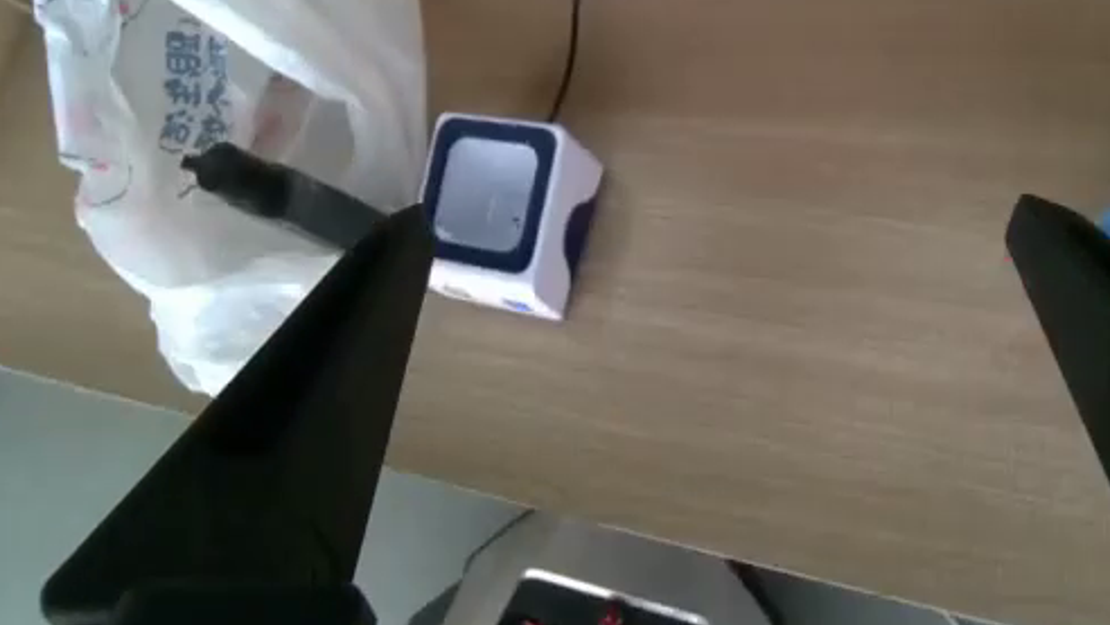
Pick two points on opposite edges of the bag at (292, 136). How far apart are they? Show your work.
Physical span ≈ 25.8 cm
Edges: (80, 173), (425, 113)
Apparent span = √((425 - 80)² + (173 - 113)²) = 350 px
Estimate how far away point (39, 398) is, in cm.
156.8
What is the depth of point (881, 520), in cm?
40.0
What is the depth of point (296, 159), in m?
0.58
